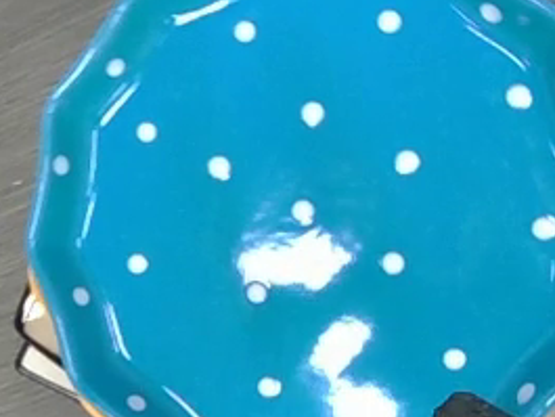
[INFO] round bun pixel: Not in view.
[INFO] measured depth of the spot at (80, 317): 32 cm.
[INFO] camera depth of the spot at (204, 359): 32 cm.
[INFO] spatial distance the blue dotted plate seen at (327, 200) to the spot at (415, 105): 4 cm.
